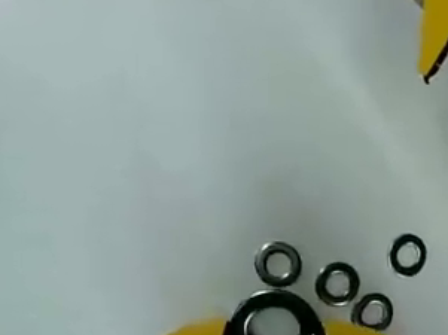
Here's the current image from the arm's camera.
**Question:** How wide is the dark steel washer at pixel (274, 249) from the gripper's point of view?
a) 2 mm
b) 4 mm
c) 20 mm
d) 9 mm
**Answer:** c)

